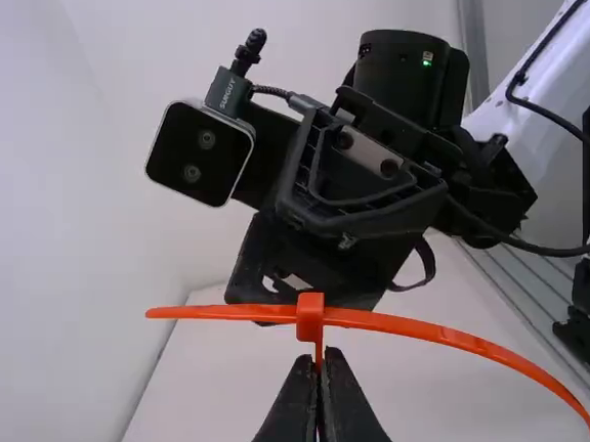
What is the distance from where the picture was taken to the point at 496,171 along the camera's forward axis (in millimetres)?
266

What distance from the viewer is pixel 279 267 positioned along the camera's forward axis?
17.8 cm

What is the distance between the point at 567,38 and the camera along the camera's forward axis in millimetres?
285

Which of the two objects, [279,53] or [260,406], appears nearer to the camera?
[260,406]

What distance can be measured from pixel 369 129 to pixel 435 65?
0.08 m

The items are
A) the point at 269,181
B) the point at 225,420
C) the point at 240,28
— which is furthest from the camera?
the point at 240,28

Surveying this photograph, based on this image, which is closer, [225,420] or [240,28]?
[225,420]

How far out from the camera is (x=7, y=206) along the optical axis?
571mm

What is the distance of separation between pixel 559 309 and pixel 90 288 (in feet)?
2.49

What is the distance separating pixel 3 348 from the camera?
506mm

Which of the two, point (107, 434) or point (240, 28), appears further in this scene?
point (240, 28)

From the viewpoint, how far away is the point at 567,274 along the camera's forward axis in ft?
2.13

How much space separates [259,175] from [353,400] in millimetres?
156

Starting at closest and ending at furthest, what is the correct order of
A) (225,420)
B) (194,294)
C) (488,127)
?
(488,127)
(225,420)
(194,294)

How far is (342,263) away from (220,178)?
0.07 metres

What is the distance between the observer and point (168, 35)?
84.0cm

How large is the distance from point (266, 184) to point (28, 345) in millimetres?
508

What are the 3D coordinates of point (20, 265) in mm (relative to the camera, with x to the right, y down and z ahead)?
(-377, 62, 567)

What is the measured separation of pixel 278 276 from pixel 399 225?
6.9 centimetres

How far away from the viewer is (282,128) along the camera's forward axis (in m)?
0.20

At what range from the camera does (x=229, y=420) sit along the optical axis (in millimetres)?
612

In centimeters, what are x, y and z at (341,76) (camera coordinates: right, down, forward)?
(10.2, -31.6, 87.0)

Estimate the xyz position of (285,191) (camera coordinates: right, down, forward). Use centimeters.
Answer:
(-0.3, -0.8, 11.5)
